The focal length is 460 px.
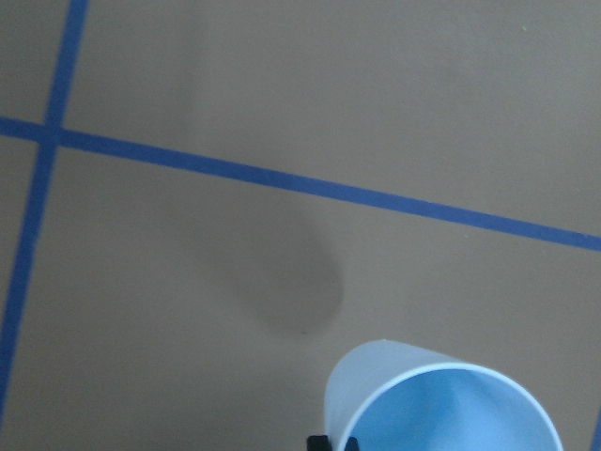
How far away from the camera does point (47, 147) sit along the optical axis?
249 millimetres

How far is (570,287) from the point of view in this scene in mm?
312

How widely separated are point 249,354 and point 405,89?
187mm

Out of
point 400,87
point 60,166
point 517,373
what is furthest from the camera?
point 517,373

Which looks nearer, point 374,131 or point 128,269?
point 128,269

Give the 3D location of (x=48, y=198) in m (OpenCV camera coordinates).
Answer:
(-0.160, -0.015, 0.250)

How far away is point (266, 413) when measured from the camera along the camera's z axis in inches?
10.96

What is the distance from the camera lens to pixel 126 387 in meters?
0.26

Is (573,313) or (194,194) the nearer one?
(194,194)

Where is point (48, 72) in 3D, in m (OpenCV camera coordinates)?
(-0.158, -0.082, 0.246)

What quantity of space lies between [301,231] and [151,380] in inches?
4.82

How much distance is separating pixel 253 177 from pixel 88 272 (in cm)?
10.6

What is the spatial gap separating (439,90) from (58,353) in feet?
0.89

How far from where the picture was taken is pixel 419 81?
0.29 metres

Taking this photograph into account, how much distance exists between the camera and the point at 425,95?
0.29 m

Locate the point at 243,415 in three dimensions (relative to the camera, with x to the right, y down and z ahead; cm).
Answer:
(-5.9, 11.5, 27.6)

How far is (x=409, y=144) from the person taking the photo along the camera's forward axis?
28.6 cm

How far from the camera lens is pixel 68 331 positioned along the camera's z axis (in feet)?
0.84

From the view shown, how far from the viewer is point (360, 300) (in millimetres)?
282

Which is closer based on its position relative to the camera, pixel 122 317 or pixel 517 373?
pixel 122 317

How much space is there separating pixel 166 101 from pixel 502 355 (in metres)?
0.26

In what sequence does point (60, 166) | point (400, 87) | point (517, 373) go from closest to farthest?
point (60, 166), point (400, 87), point (517, 373)

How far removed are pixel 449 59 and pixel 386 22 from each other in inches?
1.81
